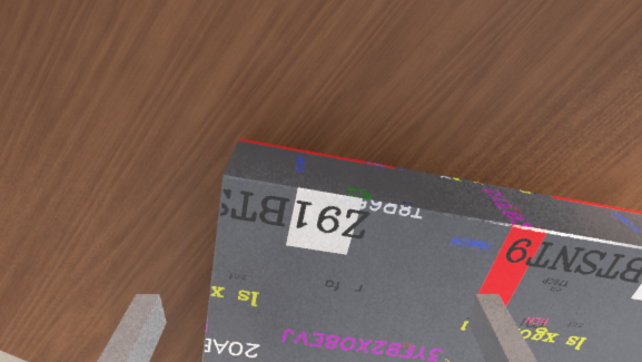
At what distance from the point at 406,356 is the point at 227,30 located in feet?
0.571

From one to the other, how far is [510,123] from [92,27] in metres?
0.188

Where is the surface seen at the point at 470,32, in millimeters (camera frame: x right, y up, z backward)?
(63, 63, -165)

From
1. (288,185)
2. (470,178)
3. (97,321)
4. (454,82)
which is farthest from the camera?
(97,321)

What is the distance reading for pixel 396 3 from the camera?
15.9 centimetres

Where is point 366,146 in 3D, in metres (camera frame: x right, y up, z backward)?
(0.022, 0.017, -0.187)

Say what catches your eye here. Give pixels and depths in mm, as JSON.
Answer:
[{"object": "box", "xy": [417, 270], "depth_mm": 171}]

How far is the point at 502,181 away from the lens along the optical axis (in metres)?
0.198

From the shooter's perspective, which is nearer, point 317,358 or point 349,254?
point 349,254

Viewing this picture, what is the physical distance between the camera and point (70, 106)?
17.4 centimetres

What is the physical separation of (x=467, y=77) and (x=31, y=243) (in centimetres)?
23.4

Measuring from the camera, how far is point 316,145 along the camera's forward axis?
0.186m

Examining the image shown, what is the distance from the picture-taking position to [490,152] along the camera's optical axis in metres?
0.191

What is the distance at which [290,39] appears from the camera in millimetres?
164

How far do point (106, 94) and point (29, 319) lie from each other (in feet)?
0.504

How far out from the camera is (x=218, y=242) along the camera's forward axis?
0.528 ft

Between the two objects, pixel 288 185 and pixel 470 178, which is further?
pixel 470 178

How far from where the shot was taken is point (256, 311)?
0.179m
